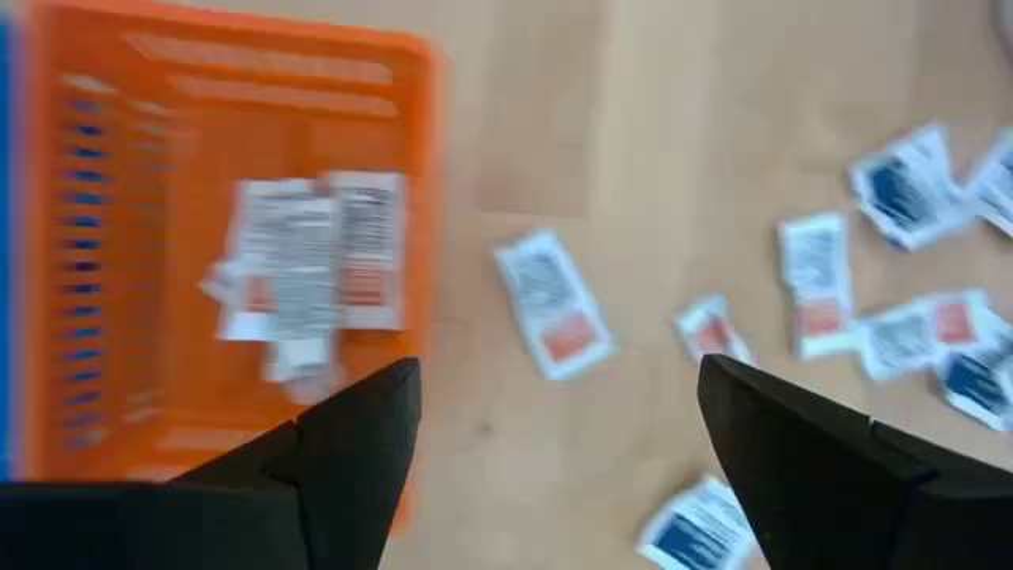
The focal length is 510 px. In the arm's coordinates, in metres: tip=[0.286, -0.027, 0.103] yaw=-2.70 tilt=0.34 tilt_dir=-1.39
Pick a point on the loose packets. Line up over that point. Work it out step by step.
Loose packets: pixel (551, 301)
Spot straight below the gripper: (509, 324)
Gap right in the picture: about 0.018 m
Gap up in the picture: about 0.009 m
Picture right, in the arm's axes = (cos(yaw), sin(yaw)) = (cos(-2.70), sin(-2.70)) = (-0.904, -0.427)
Picture up, in the arm's axes = (-sin(yaw), cos(yaw)) = (0.427, -0.904)
Move = gap right * picture right + gap up * picture up = 0.018 * (-0.904, -0.427) + 0.009 * (0.427, -0.904) = (-0.012, -0.016) m
Goal = tip + move = (0.286, -0.027) + (-0.012, -0.016) = (0.274, -0.043) m
Length of the move = sqrt((-0.012)^2 + (-0.016)^2) = 0.02000 m
Lined up before the move (within 0.02 m)? 0.02000 >= 0.02, so no
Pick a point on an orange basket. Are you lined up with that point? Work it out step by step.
Orange basket: pixel (159, 129)
Spot straight below the gripper: (509, 324)
Gap right in the picture: about -0.132 m
Gap up in the picture: about 0.074 m
Picture right, in the arm's axes = (cos(yaw), sin(yaw)) = (cos(-2.70), sin(-2.70)) = (-0.904, -0.427)
Picture up, in the arm's axes = (-sin(yaw), cos(yaw)) = (0.427, -0.904)
Move = gap right * picture right + gap up * picture up = -0.132 * (-0.904, -0.427) + 0.074 * (0.427, -0.904) = (0.151, -0.011) m
Goal = tip + move = (0.286, -0.027) + (0.151, -0.011) = (0.437, -0.038) m
Length of the move = sqrt(0.151^2 + (-0.011)^2) = 0.151 m
Lined up (within 0.02 m)? 0.151 >= 0.02, so no
